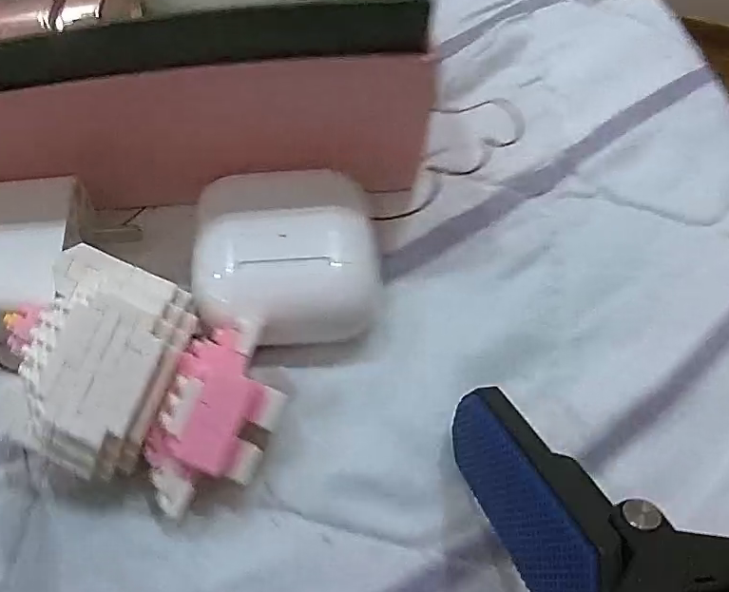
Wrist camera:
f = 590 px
What's the camera's distance to the point at <529, 343> in cm? -> 13.8 centimeters
What's the depth to the point at <368, 587> in cm? -> 11.0 centimeters
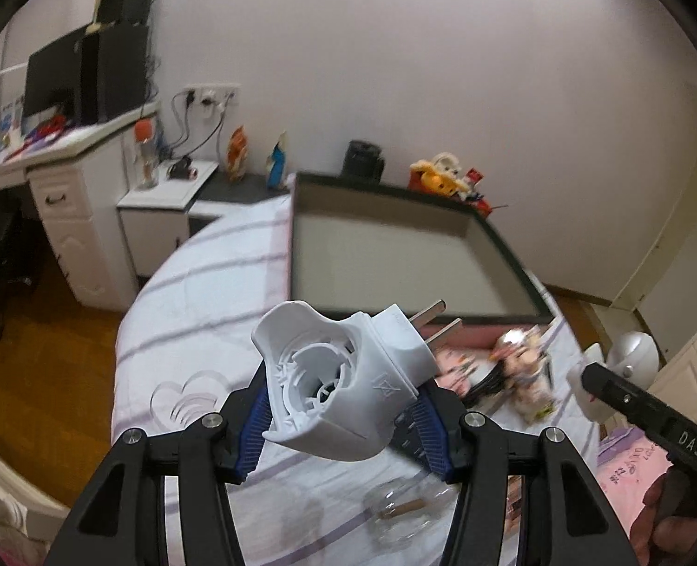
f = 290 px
What's the camera's distance to the point at <463, 305> in cm? -> 31.6 centimeters
What's the depth to the point at <124, 283> in cm? -> 89.0 centimeters
